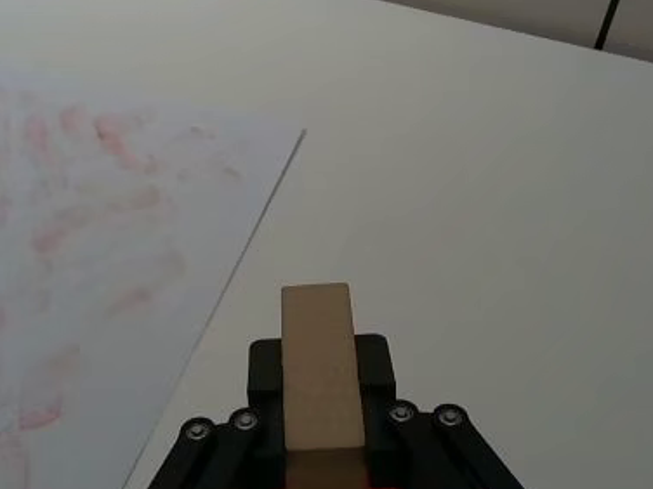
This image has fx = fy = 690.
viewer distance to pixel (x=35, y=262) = 261 mm
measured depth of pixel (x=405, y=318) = 259 mm
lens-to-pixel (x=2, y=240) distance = 267 mm
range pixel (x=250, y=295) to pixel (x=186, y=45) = 179 mm
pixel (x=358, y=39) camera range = 385 mm
